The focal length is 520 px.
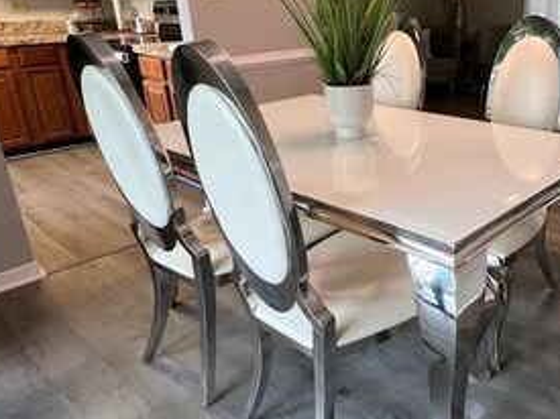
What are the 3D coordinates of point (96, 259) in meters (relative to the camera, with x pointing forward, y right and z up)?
(2.83, -0.80, -0.22)

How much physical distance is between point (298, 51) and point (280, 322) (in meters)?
2.23

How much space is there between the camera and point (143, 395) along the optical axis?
1.86 metres

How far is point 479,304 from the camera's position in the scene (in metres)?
1.10

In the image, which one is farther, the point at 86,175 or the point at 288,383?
the point at 86,175

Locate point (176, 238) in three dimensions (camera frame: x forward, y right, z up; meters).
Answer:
(1.64, -0.26, -0.08)

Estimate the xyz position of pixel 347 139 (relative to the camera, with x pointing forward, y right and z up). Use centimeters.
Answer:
(169, 23, 23)

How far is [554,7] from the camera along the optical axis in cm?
514

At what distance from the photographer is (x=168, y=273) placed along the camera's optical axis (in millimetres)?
1813

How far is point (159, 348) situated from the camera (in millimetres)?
2077

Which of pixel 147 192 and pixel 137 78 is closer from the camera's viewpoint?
pixel 147 192

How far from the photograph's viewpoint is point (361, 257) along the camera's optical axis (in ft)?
4.95

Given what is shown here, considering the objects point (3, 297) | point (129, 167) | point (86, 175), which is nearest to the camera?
point (129, 167)

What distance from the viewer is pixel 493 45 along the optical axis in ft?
18.1

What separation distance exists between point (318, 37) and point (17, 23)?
418 centimetres

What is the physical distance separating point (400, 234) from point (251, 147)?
0.35m

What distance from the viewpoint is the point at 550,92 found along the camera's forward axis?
1.66 meters

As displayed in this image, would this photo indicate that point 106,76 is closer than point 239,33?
Yes

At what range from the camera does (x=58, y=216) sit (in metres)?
3.42

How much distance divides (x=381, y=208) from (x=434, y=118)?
2.78 feet

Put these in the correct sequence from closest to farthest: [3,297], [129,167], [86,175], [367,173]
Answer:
[367,173], [129,167], [3,297], [86,175]

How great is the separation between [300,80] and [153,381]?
2.00 metres

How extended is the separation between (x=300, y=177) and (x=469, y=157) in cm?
48
